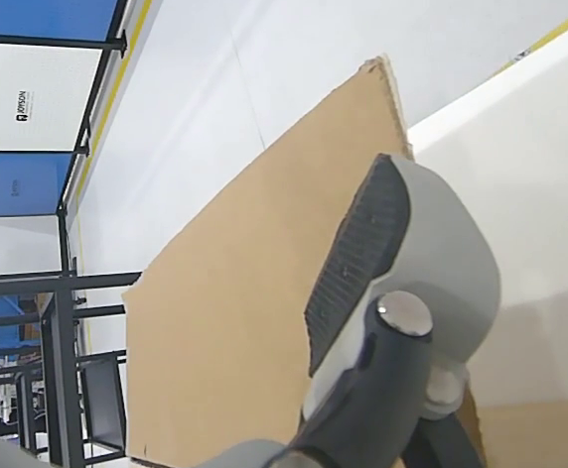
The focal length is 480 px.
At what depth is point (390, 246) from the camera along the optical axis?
91 millimetres

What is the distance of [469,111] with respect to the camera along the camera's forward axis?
0.287 metres

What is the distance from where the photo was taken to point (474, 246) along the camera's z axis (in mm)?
92

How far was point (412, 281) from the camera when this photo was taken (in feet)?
0.287

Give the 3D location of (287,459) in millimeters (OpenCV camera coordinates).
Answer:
(0, 27, 65)

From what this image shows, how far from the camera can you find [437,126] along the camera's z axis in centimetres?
30.7

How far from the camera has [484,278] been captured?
0.091m

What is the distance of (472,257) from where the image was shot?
91 millimetres

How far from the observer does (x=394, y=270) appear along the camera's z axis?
0.285 ft

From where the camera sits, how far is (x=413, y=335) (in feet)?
0.264

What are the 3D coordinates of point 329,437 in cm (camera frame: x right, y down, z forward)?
(0.5, 2.6, 7.2)
